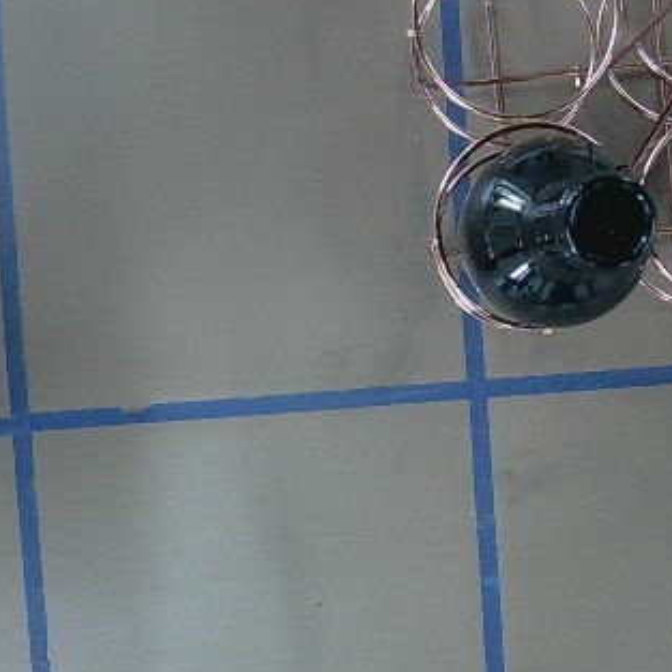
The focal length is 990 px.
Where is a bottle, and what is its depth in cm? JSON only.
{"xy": [557, 222], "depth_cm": 28.1}
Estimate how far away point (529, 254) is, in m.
0.340
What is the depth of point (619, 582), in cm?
52.8
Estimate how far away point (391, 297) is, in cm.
52.3
